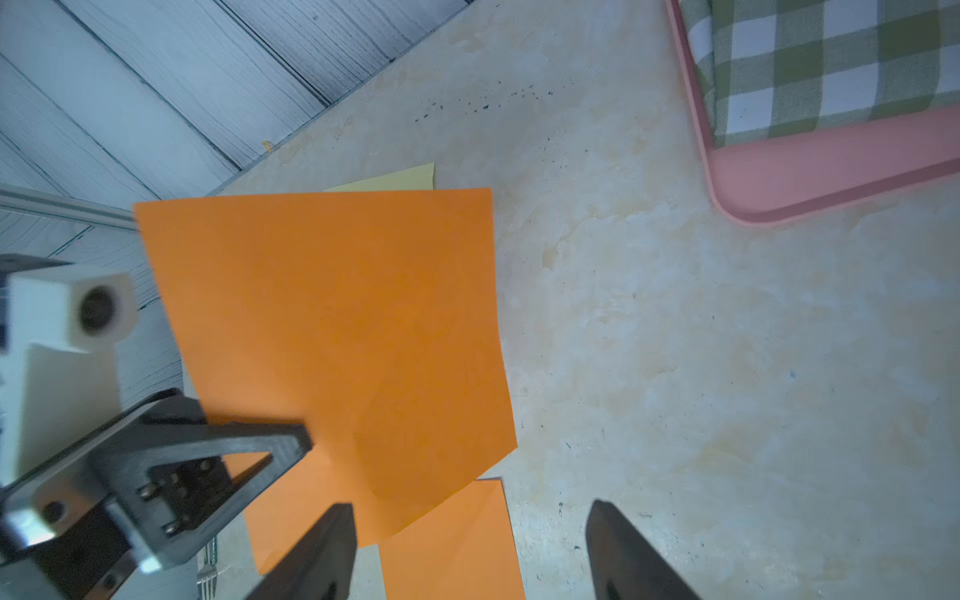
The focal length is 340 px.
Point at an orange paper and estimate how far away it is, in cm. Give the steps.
Location: (331, 296)
Edge pixels: (196, 388), (501, 357)
Apparent size = sqrt((501 - 196)^2 + (388 - 357)^2) = 307 px
True size: about 15.3 cm
Depth = focal length * true size / apparent size = 340 * 15.3 / 307 = 16.9 cm
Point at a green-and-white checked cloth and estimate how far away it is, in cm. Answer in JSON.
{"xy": [815, 63], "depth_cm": 22.4}
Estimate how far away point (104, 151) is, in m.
0.500
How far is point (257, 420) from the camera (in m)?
0.152
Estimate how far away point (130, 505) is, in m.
0.139
